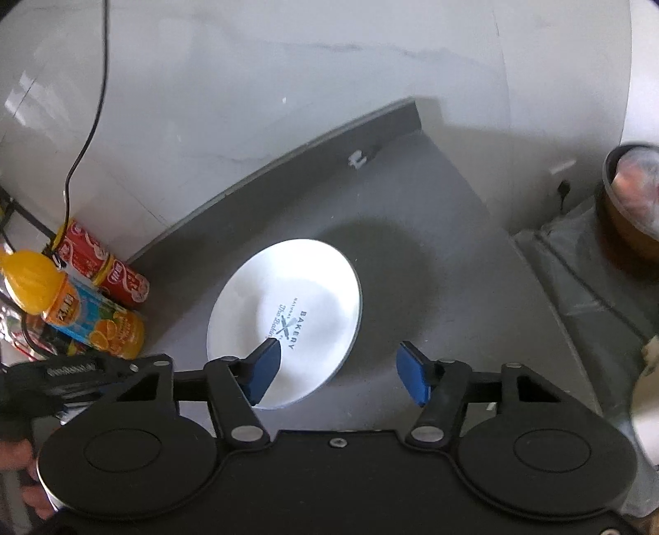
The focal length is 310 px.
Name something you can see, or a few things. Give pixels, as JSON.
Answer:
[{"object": "black cable", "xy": [95, 124]}]

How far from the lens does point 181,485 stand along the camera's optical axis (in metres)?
0.037

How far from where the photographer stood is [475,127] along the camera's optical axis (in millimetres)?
392

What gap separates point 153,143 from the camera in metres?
0.314

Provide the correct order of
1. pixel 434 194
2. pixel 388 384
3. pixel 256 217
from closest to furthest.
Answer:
pixel 388 384
pixel 434 194
pixel 256 217

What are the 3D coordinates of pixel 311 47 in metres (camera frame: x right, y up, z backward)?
(-0.028, 0.248, -0.271)

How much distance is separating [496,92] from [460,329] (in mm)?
354

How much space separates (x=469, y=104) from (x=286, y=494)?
0.465 meters

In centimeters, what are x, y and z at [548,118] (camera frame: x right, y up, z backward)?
(36.2, 26.3, -38.4)

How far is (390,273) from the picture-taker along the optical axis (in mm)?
280

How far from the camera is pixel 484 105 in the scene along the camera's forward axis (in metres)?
0.363

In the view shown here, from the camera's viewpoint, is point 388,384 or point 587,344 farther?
point 587,344

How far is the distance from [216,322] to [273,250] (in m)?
0.099

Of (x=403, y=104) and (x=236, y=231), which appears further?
(x=236, y=231)

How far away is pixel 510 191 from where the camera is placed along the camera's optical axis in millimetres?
513

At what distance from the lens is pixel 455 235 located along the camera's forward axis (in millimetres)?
270

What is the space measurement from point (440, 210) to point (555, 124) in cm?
36.3

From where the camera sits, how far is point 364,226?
1.060 ft
